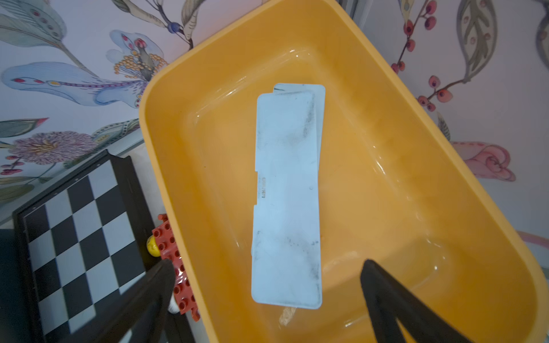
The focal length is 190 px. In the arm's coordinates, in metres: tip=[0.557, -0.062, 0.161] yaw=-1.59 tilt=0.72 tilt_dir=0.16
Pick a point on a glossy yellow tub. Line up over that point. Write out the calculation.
Glossy yellow tub: pixel (409, 212)
Where the gripper would land: (284, 247)
Error right in the picture ≈ 0.135 m
Error up in the picture ≈ 0.031 m
Picture right, in the arm's axes = (cos(yaw), sin(yaw)) = (cos(-1.59), sin(-1.59)) = (-0.019, -1.000)
Picture up, in the arm's axes = (-sin(yaw), cos(yaw)) = (1.000, -0.019)
Move = error right · picture right + error up · picture up = 0.135 · (-0.019, -1.000) + 0.031 · (1.000, -0.019) = (0.028, -0.136) m
New position = tip + move = (0.557, -0.062) + (0.028, -0.136) = (0.585, -0.198) m
Distance to move = √(0.028² + (-0.136)²) = 0.139 m
Already lined up (within 0.02 m)? 0.139 ≥ 0.02, so no
